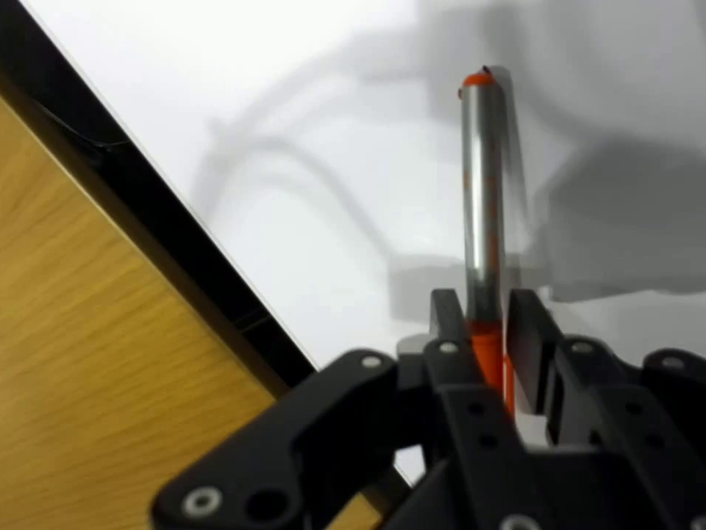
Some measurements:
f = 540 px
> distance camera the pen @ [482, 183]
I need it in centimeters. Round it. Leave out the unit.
16
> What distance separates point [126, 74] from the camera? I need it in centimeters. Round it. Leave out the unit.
20
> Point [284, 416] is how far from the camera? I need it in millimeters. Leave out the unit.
104
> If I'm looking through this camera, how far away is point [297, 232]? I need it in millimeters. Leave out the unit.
213
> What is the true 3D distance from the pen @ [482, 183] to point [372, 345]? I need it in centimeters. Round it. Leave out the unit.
9
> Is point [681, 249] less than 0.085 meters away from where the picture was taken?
No
